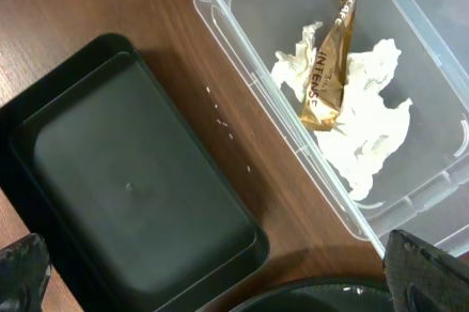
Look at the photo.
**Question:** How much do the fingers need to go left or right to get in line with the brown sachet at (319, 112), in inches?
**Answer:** Right: 4 inches

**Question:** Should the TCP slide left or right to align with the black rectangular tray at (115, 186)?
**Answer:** Left

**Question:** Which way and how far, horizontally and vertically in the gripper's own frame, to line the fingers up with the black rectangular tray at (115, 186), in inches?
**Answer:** Left: 4 inches, down: 6 inches

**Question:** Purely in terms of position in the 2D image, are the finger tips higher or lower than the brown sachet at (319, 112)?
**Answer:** Lower

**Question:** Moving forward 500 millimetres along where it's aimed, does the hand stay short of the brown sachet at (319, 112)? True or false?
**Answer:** False

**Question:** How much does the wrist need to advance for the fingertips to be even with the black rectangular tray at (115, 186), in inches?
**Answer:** 9 inches

